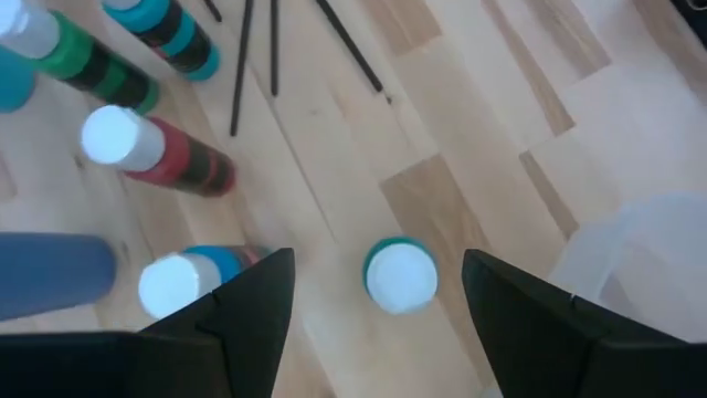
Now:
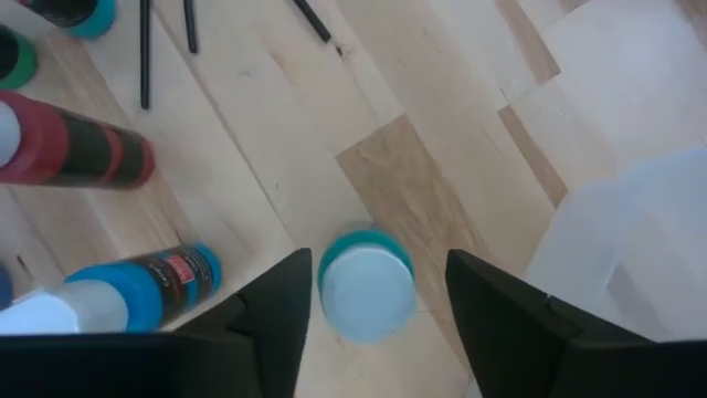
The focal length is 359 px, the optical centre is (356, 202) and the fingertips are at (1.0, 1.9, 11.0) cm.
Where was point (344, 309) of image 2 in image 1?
[381, 289]
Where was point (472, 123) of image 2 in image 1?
[496, 163]
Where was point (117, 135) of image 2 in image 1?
[215, 154]
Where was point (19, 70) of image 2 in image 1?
[146, 101]
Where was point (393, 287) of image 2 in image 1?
[421, 280]
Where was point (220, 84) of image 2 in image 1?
[292, 120]
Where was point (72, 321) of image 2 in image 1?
[193, 279]
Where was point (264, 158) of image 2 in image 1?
[321, 180]
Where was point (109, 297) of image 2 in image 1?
[213, 268]
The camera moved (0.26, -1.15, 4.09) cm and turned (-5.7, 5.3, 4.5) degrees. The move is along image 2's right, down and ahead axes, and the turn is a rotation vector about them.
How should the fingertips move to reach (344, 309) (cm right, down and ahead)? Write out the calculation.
Same point in image 1: (381, 289)
Lens distortion: small
Corrected for the turn = (381, 289) rotated by (5.7, -5.3, -4.5) degrees = (353, 251)
Shift in y = 251 − 309 = -58 px
Pixels from centre = 251 − 202 = 49 px
Depth = (focal length × move down − pixels from centre × move ahead) ÷ shift = (359 × (-1.15) − 49 × 4.09) ÷ (-58) = (-412.85 − 200.41) ÷ (-58) = -613.26 ÷ (-58) = 10.6 cm
Right of the camera = (x − centre x) × depth ÷ focal length = (344 − 356) × 10.6 ÷ 359 = -0.4 cm
Down from the camera = (y − centre y) × depth ÷ focal length = (309 − 202) × 10.6 ÷ 359 = 3.2 cm
Offset = (right, down, depth) − fingertips = (-0.4, 3.2, 10.6) − (1.0, 1.9, 11.0) = (-1.4, 1.3, -0.4) cm
Is that point where the fingertips would close? maybe
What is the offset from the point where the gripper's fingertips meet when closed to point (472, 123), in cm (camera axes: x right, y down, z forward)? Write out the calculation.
Same point in image 1: (496, 163)
Lens distortion: small
Corrected for the turn = (496, 163) rotated by (5.7, -5.3, -4.5) degrees = (456, 119)
Shift in x = 456 − 472 = -16 px
Pixels from centre = 456 − 356 = 100 px
Depth = (focal length × move right − pixels from centre × move ahead) ÷ shift = (359 × 0.26 − 100 × 4.09) ÷ (-16) = (93.34 − 409) ÷ (-16) = -315.66 ÷ (-16) = 19.7 cm
Right of the camera = (x − centre x) × depth ÷ focal length = (472 − 356) × 19.7 ÷ 359 = 6.4 cm
Down from the camera = (y − centre y) × depth ÷ focal length = (123 − 202) × 19.7 ÷ 359 = -4.3 cm
Offset = (right, down, depth) − fingertips = (6.4, -4.3, 19.7) − (1.0, 1.9, 11.0) = (5.4, -6.2, 8.7) cm
Is that point where the fingertips would close? no
